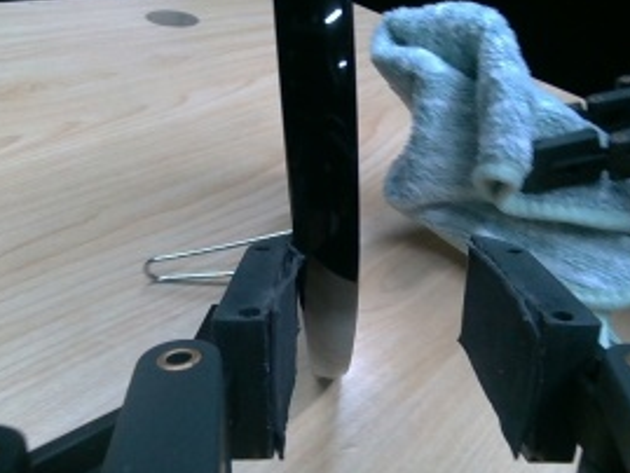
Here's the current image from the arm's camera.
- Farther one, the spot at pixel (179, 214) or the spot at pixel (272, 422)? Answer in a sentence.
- The more distant is the spot at pixel (179, 214).
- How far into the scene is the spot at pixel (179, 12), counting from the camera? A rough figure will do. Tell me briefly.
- About 0.53 m from the camera.
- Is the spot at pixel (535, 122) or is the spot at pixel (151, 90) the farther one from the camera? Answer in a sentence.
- I think the spot at pixel (151, 90).
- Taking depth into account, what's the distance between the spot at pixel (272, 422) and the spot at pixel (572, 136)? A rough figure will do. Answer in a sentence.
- My estimate is 0.20 m.
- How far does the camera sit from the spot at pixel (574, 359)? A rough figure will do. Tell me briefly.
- Maybe 0.07 m.
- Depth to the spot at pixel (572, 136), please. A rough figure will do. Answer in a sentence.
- The spot at pixel (572, 136) sits about 0.22 m away.
